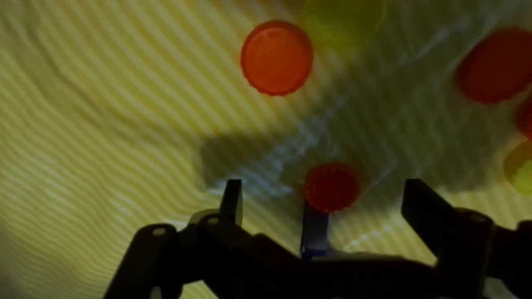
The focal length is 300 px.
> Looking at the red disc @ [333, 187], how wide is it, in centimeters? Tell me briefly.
3.2 cm or so.
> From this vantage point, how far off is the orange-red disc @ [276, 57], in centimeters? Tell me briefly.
Depth: 13.4 cm.
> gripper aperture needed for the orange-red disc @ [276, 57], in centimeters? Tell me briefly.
Best guess: 3.2 cm.
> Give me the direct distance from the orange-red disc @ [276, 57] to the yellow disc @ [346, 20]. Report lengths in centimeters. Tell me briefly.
About 3.2 cm, straight-line.
